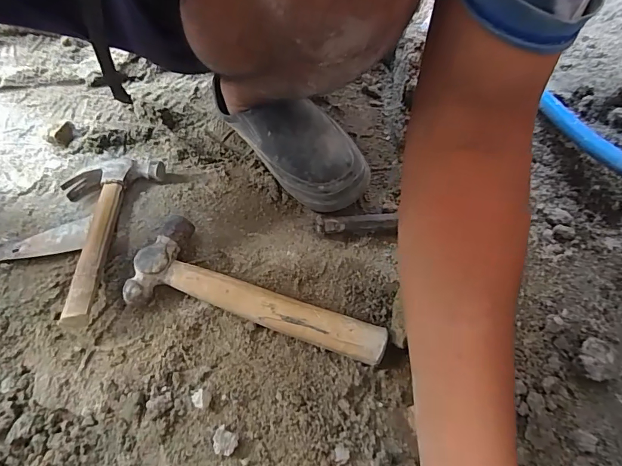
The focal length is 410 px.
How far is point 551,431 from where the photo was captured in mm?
321

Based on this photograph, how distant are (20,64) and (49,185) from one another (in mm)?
342

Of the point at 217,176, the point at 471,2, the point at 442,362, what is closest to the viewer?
the point at 471,2

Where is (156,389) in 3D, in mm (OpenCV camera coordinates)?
(-136, 138, 360)

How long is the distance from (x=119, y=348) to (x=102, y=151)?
0.294 metres

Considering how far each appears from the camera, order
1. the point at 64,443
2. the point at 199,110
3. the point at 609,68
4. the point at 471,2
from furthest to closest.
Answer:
1. the point at 199,110
2. the point at 609,68
3. the point at 64,443
4. the point at 471,2

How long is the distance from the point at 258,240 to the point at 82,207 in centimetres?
22.4

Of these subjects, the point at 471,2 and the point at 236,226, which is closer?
the point at 471,2

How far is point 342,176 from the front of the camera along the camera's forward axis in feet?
1.441

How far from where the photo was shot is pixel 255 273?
1.380 ft

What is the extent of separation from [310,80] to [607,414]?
1.141ft

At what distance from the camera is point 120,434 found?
0.346 meters

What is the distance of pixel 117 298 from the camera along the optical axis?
411 mm

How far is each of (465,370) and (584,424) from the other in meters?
0.158

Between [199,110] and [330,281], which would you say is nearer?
[330,281]

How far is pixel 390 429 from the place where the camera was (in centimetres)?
33.6

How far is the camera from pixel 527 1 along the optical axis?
21.0cm

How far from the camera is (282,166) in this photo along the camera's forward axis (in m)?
0.466

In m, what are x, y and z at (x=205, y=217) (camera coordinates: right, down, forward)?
(-0.122, -0.018, 0.471)

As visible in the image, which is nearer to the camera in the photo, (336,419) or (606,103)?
(336,419)

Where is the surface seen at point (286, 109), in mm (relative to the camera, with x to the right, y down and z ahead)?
(-29, -142, 474)

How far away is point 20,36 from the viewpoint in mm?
726

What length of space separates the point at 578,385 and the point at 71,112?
2.355 ft
